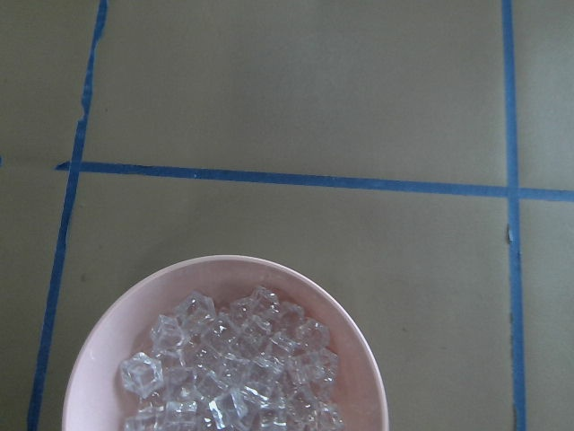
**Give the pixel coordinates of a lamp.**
Not in frame

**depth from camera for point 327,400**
31.3 centimeters

